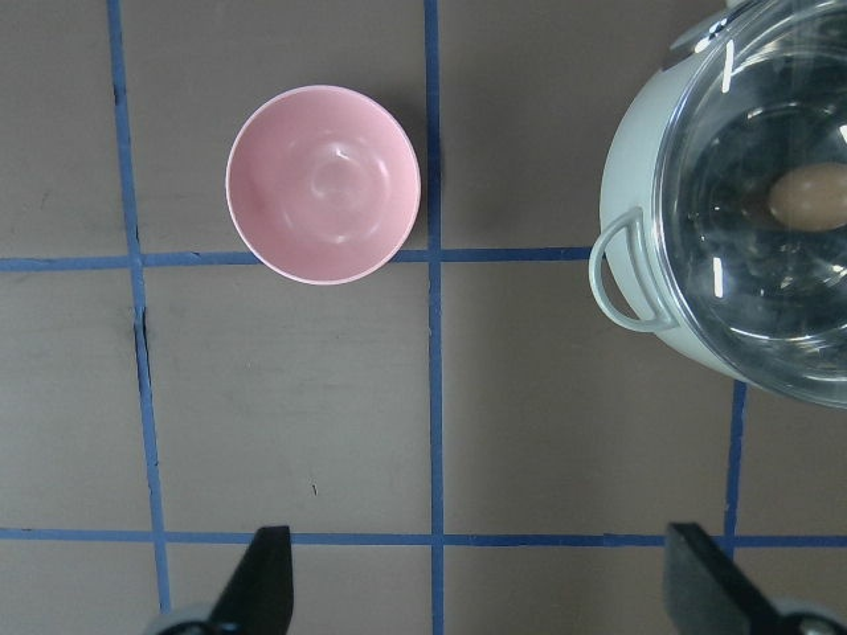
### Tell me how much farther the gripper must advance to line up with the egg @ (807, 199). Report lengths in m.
0.241

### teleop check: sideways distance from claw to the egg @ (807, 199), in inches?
9.1 to the right

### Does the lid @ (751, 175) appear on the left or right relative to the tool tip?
right

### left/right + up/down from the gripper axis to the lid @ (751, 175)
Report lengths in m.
0.206 to the right / 0.128 up

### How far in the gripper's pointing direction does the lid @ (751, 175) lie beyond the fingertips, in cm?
26.6

